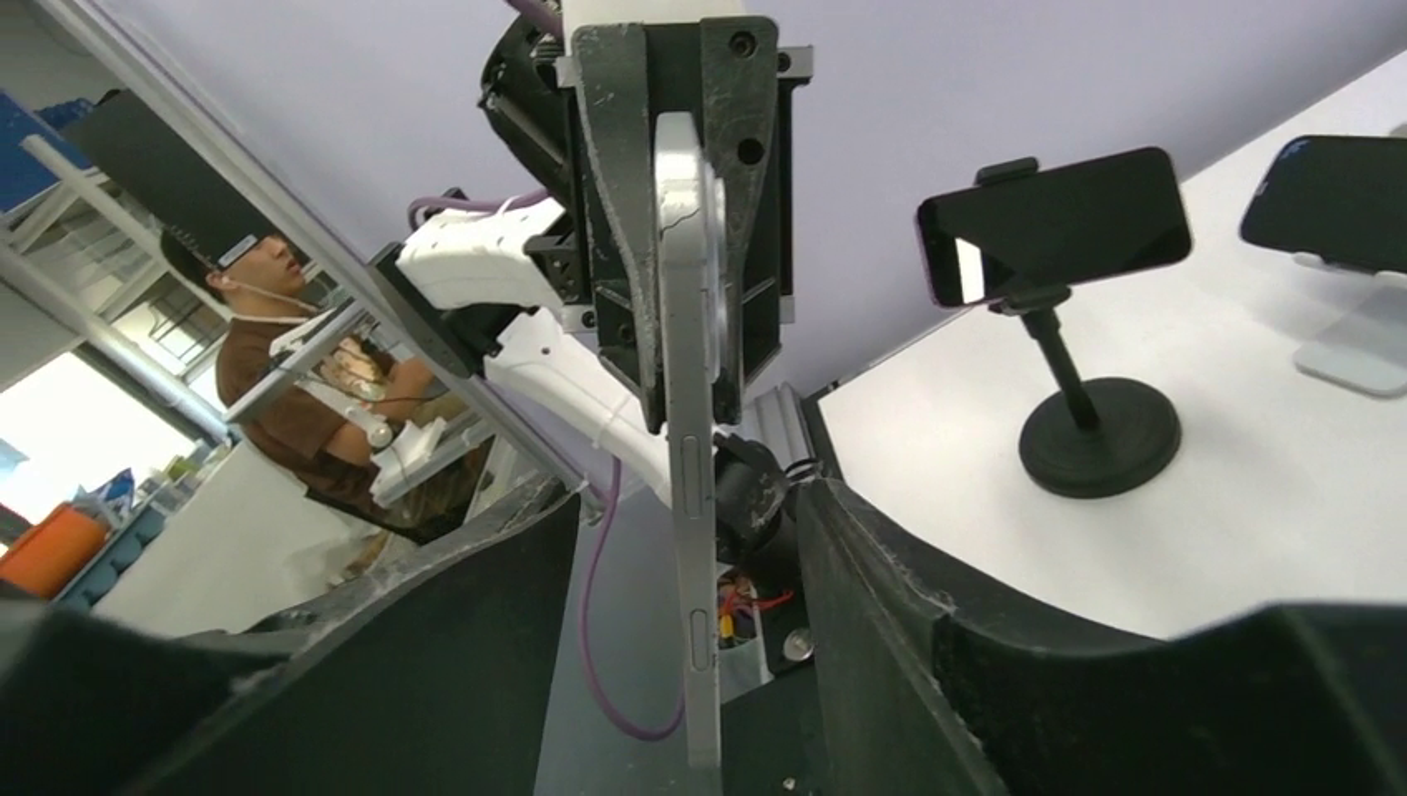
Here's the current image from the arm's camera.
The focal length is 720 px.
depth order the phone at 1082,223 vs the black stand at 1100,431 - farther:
The black stand.
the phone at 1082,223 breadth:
6.8 cm.
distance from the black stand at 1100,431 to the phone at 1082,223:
19.0 cm.
